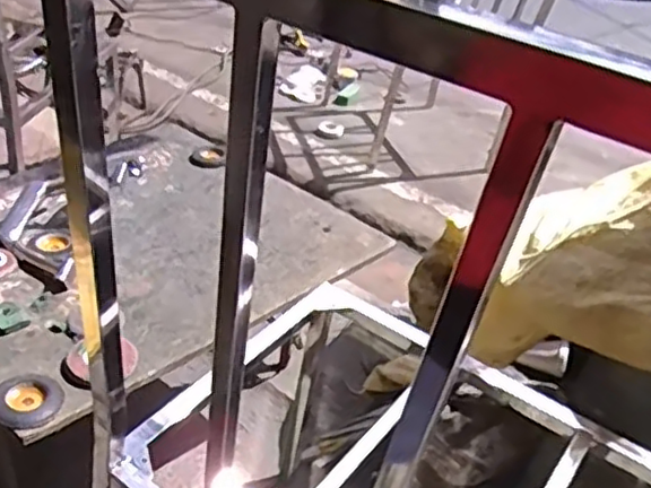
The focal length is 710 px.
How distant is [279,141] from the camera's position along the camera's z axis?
2.910 meters

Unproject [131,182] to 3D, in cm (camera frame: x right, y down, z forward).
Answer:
(-38.3, -11.9, 136.6)

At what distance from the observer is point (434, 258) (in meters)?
1.626

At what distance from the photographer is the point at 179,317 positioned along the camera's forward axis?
3.461 ft

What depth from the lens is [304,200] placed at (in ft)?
4.631

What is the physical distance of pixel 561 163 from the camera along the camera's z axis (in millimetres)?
2840

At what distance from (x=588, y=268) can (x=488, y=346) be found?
0.801ft

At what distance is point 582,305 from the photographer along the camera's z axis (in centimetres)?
105.6

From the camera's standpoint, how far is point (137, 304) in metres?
1.073

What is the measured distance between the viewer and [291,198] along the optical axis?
141.3cm

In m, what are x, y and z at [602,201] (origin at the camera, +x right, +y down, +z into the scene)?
(0.452, -0.062, 1.298)

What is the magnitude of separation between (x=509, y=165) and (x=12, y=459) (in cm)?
112.2

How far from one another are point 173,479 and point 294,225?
0.539 metres

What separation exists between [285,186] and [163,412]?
0.721 m

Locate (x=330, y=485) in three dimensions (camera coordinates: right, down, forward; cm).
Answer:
(0.3, 27.2, 78.1)

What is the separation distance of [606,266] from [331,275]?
405 mm

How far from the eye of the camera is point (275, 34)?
385 millimetres

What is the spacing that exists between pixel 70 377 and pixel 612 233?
77.6cm
